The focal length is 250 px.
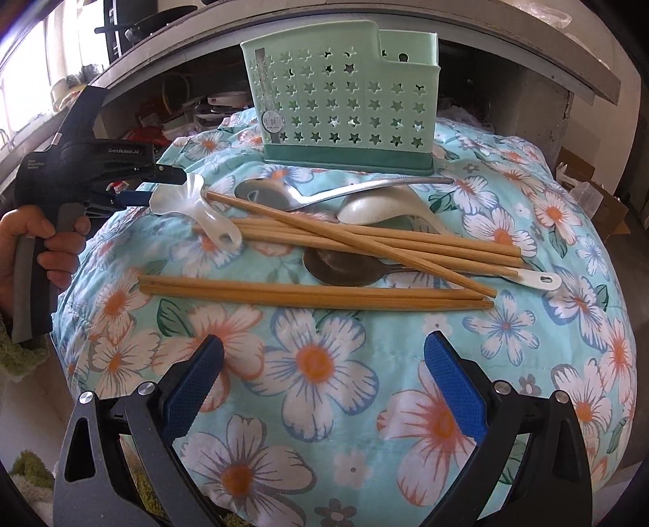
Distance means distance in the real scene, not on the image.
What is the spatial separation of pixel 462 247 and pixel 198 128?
846mm

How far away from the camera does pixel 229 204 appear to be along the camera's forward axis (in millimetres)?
195

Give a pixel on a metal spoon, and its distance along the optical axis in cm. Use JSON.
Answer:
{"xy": [284, 195], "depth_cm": 19.9}

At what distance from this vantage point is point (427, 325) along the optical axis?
0.124 m

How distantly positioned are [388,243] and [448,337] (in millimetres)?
65

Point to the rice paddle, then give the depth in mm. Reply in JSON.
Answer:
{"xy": [179, 199], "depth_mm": 217}

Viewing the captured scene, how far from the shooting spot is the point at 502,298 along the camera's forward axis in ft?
0.410

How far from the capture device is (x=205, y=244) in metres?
0.173

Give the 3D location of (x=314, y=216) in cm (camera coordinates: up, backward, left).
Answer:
(3.7, -17.9, 0.5)

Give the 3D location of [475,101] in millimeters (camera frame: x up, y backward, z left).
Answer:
(470, -488, -436)

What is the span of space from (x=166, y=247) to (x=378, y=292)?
165 mm

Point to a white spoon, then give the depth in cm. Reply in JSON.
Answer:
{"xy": [377, 209], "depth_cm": 15.6}

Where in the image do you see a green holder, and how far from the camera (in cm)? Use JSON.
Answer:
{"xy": [345, 106], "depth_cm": 17.9}

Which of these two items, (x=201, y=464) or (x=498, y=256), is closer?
(x=201, y=464)

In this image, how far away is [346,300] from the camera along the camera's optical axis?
13.2 cm

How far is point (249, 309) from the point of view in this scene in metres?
0.137

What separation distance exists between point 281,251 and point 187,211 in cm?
11.0

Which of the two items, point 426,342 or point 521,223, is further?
point 521,223

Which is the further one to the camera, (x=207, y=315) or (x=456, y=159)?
(x=456, y=159)

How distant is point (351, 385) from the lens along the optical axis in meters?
0.106

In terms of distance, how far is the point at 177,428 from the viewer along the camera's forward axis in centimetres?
5.9

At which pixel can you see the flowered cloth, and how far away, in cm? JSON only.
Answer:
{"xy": [316, 357], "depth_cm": 11.6}
